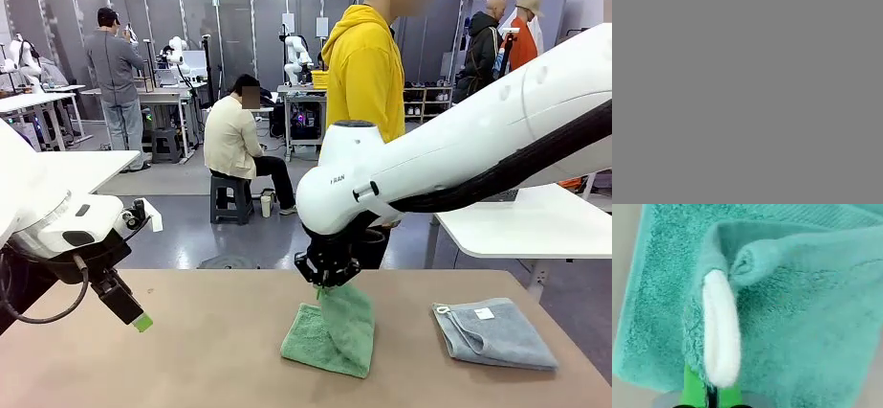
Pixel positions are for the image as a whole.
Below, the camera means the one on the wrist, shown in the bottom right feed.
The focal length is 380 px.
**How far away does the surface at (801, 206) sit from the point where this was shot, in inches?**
8.6 inches, roughly.

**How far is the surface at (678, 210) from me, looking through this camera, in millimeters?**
Around 206 millimeters.

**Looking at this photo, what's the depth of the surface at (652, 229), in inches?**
Its depth is about 8.2 inches.

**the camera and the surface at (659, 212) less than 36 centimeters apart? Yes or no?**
Yes.

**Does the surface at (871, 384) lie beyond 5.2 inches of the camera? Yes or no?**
Yes.

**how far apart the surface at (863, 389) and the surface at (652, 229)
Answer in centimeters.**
Straight line: 20.0 centimeters.

